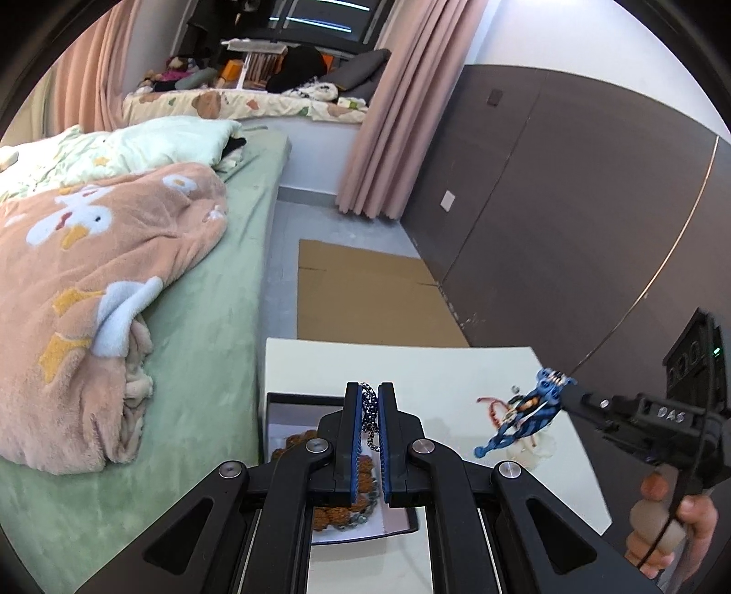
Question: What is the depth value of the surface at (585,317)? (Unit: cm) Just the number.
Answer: 61.7

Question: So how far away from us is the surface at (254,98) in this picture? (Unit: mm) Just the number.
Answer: 1051

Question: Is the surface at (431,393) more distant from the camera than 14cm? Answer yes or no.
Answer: yes

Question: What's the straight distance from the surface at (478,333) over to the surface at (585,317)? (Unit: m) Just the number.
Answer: 0.474

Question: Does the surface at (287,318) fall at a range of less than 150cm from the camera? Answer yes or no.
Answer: yes

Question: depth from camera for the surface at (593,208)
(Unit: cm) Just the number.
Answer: 57.6

